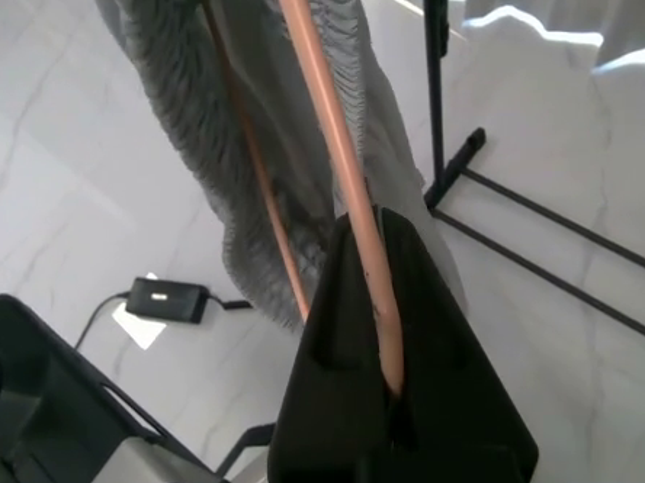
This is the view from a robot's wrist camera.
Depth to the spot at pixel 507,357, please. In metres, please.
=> 1.023 metres
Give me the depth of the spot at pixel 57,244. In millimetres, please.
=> 1396 millimetres
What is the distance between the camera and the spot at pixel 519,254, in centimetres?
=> 110.9 centimetres
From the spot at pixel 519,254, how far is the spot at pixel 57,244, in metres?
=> 1.286 metres
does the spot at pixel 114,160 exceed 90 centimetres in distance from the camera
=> yes
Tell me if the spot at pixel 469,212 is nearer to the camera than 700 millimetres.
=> no
